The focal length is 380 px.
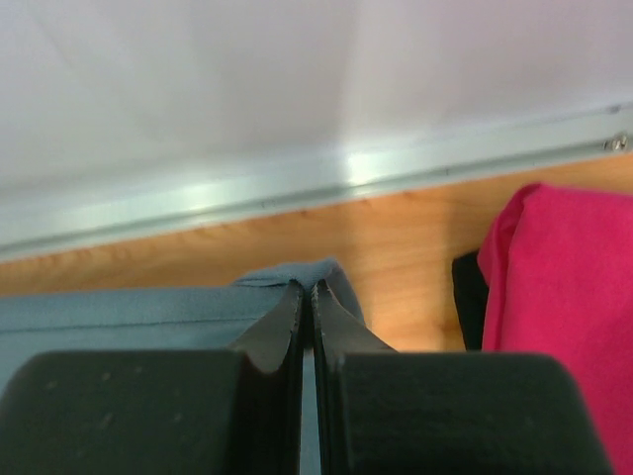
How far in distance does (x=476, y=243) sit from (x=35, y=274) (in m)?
0.300

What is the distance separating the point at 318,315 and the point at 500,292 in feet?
0.368

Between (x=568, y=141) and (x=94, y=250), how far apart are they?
13.39 inches

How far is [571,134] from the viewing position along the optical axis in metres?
0.265

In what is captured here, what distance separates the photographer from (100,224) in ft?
0.885

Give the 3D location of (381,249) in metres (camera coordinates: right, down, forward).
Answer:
(0.044, 0.009, 0.247)

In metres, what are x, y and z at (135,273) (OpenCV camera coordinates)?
(-0.121, 0.026, 0.260)

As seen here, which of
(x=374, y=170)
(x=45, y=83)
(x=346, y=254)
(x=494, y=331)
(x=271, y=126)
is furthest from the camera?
(x=374, y=170)

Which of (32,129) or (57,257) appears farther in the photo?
(57,257)

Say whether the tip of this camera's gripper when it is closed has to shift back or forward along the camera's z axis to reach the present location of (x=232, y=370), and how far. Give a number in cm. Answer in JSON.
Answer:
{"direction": "back", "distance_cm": 11.5}

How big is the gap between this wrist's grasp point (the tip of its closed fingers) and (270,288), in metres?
0.029

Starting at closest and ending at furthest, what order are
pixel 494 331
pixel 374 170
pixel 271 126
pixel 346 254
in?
pixel 494 331 → pixel 271 126 → pixel 346 254 → pixel 374 170

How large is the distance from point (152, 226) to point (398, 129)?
0.589 feet

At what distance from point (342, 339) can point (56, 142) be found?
19.0 centimetres

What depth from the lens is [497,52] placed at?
0.182 metres

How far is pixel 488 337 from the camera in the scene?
179mm

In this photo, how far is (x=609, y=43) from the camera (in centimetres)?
18.8

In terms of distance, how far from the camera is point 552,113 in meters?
0.261

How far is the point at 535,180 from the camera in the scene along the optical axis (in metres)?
0.247

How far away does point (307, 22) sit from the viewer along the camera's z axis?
0.143m

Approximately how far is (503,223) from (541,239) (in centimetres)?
1.9

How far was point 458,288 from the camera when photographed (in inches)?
8.92

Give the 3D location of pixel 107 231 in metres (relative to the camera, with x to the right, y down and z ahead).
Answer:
(-0.146, -0.003, 0.271)

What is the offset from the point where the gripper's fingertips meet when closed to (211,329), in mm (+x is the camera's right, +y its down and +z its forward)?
(-46, 23, 30)

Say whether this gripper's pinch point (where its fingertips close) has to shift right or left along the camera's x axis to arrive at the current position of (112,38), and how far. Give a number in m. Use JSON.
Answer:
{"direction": "left", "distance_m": 0.070}

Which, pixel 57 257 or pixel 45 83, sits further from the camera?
pixel 57 257

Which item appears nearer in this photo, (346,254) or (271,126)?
(271,126)
